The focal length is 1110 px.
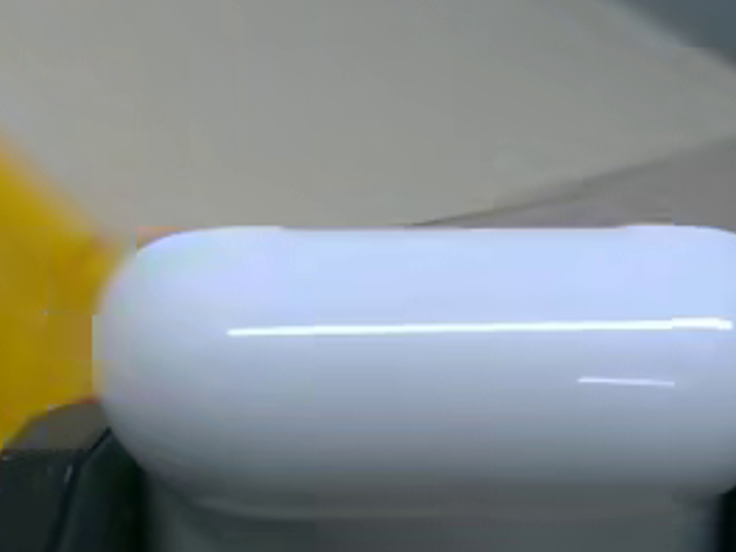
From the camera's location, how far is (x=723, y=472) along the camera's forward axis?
0.078 m

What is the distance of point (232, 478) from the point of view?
0.248ft

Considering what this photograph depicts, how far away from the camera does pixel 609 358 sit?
0.075 meters

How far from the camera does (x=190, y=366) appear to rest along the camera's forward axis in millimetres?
73

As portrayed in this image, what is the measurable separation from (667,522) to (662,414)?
16 millimetres

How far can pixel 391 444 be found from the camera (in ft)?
0.246

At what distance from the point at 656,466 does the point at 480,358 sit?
0.58 inches

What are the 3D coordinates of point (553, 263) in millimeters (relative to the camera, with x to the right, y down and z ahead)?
(13, -1, 79)

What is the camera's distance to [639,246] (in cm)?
8.1

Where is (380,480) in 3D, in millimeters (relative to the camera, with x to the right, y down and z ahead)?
(1, 14, 76)

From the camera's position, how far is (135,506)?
8.5cm

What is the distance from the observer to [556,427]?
7.5 cm

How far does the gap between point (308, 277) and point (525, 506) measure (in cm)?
2.3

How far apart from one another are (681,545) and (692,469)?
13 millimetres

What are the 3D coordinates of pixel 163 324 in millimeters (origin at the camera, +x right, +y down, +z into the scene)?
(-14, 3, 74)

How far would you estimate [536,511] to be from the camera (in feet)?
0.263
